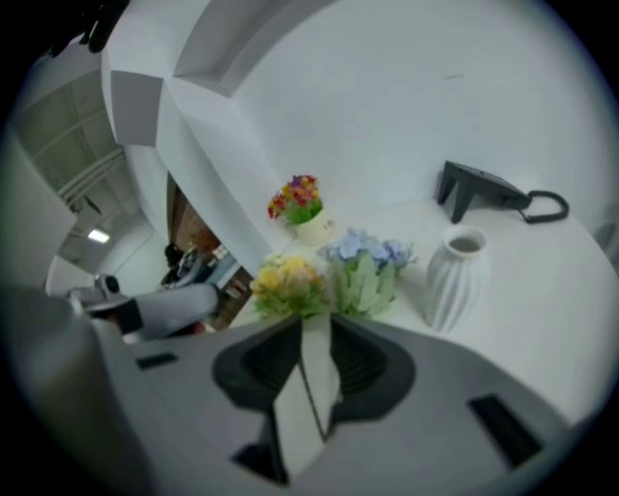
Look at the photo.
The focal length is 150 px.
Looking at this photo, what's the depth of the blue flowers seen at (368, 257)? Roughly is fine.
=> ~7 inches
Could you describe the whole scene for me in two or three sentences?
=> The camera looks past a grey gripper with black parts toward a white surface in front of a pale wall. Colourful flowers, a white ribbed vase and a dark angular object with a loop are arranged there. On the left, the view opens to a room with a ceiling light and what looks like other equipment.
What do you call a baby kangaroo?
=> A joey
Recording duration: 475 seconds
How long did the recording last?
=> The recording lasted 475 seconds.
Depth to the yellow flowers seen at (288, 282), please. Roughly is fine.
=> ~8 inches
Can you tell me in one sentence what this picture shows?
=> A fisheye view from a robot's gripper shows a white table with artificial-looking flowers, a ribbed vase and a dark object on it.
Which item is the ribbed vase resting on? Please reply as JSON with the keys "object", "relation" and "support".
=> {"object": "ribbed vase", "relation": "on", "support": "white table"}
